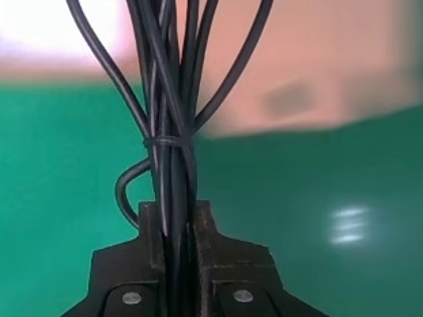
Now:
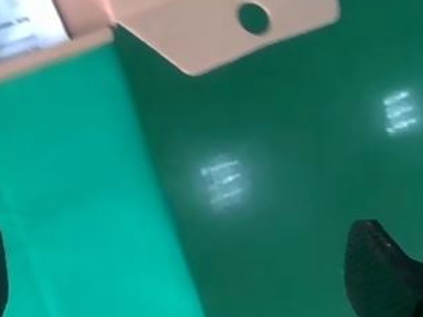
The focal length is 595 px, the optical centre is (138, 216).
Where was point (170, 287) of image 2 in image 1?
hidden
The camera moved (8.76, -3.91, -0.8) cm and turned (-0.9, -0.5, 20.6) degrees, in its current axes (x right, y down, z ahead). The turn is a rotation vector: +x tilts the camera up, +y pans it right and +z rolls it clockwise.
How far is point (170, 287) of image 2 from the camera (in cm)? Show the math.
In image 1: hidden, so can't triangulate
Estimated depth ≈ 41.5 cm
